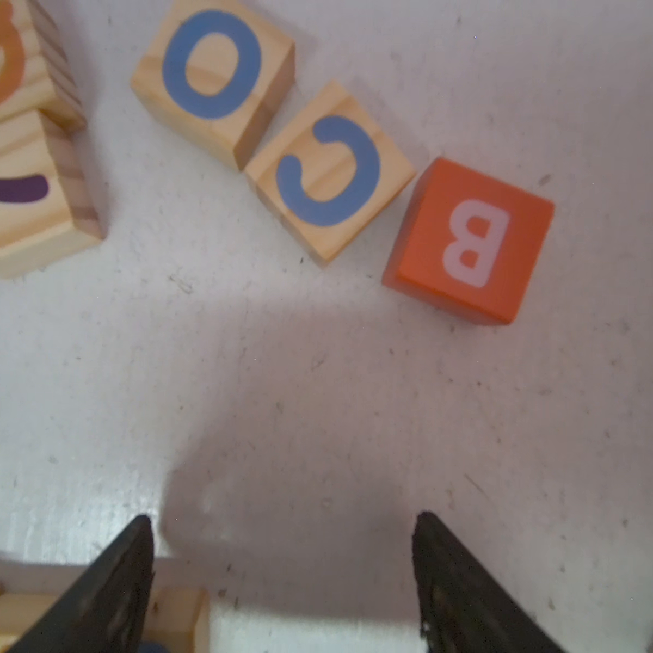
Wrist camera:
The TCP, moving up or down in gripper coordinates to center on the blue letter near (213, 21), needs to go 4.3 inches up.
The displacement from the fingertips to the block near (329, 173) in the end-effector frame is 0.3 inches right, 3.1 inches up and 1.3 inches forward.
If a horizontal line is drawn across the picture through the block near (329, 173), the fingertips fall below it.
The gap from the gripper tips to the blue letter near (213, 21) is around 4.8 inches.
